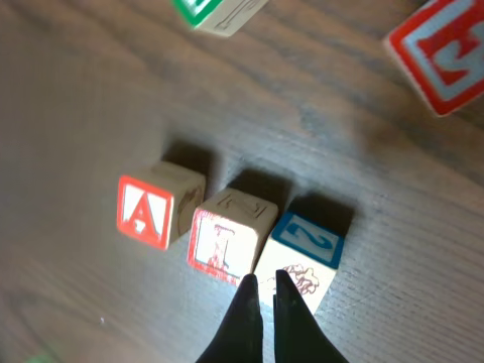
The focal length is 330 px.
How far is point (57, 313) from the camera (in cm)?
24.6
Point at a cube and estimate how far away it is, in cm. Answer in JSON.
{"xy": [304, 247], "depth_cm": 13.2}
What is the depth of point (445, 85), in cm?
9.5
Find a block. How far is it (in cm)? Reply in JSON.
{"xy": [160, 200], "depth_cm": 14.4}
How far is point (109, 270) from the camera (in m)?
0.21
